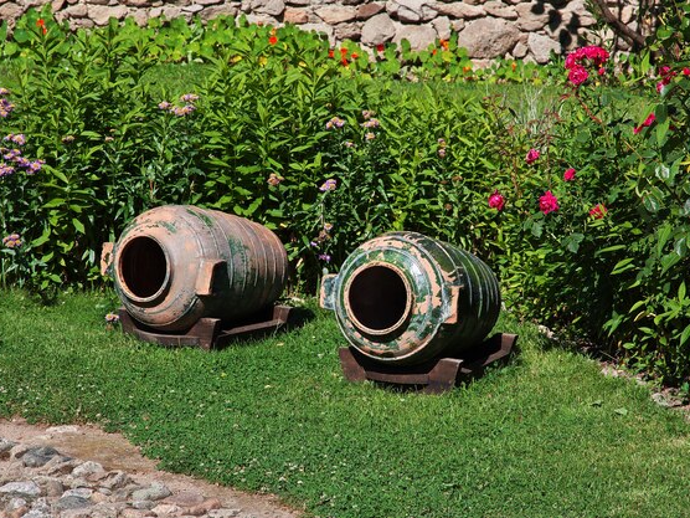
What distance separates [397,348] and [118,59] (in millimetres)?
3348

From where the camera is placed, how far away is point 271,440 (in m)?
5.53

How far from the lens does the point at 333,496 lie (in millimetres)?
4911

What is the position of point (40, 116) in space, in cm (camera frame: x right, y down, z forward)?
(-206, -97, 796)

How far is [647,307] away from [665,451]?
1.03 metres

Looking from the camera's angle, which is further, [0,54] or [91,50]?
[0,54]

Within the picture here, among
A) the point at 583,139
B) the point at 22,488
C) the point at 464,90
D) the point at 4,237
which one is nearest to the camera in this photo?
the point at 22,488

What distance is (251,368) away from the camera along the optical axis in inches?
262

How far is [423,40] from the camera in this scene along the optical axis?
43.7 feet

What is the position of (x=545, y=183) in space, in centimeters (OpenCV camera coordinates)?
(120, -45, 699)

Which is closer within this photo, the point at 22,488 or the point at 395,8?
the point at 22,488

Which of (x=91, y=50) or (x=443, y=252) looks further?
(x=91, y=50)

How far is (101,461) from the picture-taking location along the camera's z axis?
544cm

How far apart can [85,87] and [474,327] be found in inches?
131

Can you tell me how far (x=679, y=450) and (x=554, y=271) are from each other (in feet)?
5.37

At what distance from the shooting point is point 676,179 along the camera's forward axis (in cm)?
514

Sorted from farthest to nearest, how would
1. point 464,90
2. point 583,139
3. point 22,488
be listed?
1. point 464,90
2. point 583,139
3. point 22,488

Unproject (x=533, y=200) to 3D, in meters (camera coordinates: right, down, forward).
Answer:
(1.12, -0.35, 6.96)

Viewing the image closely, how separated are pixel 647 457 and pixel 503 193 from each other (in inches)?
96.1

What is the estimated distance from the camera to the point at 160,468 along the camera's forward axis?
5316mm

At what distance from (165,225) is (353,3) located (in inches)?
279

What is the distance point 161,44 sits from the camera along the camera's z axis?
12.9 metres

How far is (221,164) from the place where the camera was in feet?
25.3
